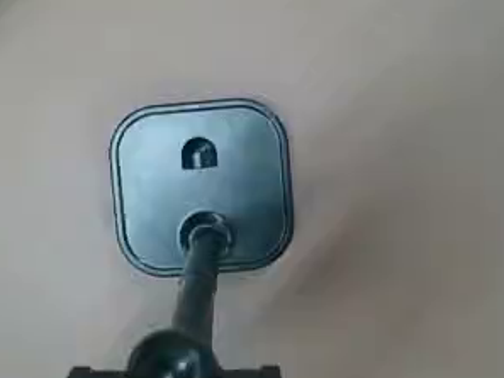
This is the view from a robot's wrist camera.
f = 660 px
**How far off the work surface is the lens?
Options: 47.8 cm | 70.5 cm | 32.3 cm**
47.8 cm

